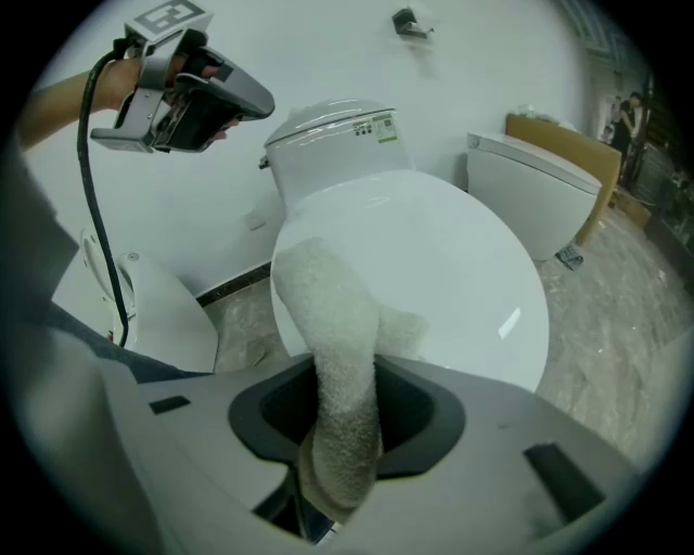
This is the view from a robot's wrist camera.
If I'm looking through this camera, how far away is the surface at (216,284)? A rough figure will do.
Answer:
84 centimetres
